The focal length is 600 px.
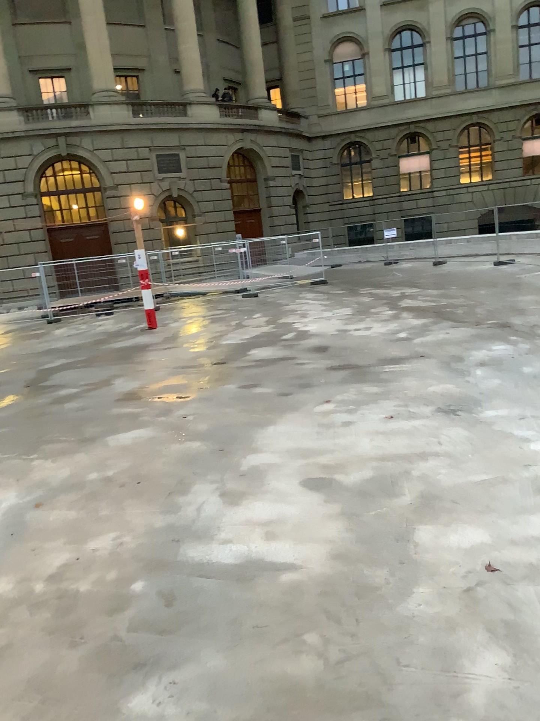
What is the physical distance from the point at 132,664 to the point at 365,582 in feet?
4.00

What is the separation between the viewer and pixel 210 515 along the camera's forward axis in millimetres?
4062

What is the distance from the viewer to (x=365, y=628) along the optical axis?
2807 mm

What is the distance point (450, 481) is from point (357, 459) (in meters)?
0.79

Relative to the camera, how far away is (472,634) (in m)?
2.68

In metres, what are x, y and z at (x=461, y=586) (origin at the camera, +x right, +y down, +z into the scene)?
(0.97, 1.17, 2.99)

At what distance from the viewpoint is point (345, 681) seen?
2.50m

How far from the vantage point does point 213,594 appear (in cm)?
320

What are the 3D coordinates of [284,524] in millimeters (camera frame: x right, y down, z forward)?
(98, 1098, 3830)

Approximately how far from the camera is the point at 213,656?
9.00 feet

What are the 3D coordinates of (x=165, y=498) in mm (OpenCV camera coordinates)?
(-757, 1072, 4391)

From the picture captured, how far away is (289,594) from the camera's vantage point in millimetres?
3125

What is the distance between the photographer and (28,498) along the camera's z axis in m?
4.64

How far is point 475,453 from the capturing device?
4.44 metres

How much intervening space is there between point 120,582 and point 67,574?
0.38 m

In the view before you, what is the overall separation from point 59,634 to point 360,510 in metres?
1.90
